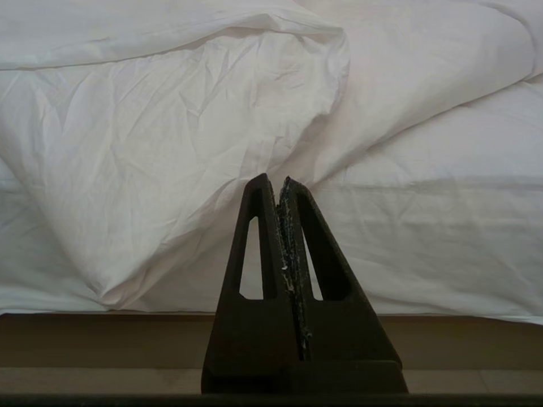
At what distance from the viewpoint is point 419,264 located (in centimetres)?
49.4

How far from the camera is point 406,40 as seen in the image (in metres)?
0.480

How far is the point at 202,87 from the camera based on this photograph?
35.6 centimetres

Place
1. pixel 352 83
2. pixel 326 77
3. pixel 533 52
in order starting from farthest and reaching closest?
pixel 533 52, pixel 352 83, pixel 326 77

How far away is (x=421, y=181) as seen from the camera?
17.31 inches

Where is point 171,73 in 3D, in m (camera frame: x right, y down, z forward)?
(-0.107, -0.138, 0.382)

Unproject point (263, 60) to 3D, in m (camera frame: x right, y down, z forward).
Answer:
(-0.009, -0.147, 0.377)

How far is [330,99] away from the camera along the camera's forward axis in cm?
36.7

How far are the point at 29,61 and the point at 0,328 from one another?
0.549 m

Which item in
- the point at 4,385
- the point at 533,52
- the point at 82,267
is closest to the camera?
the point at 82,267

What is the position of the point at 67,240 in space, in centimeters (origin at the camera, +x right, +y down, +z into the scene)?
(-17.7, 3.2, 30.7)

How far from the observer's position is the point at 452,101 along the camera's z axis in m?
0.473

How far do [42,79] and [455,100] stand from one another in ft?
1.647

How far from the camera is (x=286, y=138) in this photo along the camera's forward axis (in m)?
0.337

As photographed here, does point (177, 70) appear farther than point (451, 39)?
No

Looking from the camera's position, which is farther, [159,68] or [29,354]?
[29,354]

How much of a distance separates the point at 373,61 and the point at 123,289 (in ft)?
1.245

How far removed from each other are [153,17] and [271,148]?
0.245 meters

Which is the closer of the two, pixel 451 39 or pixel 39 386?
pixel 451 39

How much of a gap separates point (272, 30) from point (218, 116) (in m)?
0.140

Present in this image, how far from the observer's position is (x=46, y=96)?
0.383 metres

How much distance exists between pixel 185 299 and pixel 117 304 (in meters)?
0.227

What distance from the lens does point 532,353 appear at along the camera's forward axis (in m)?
0.751
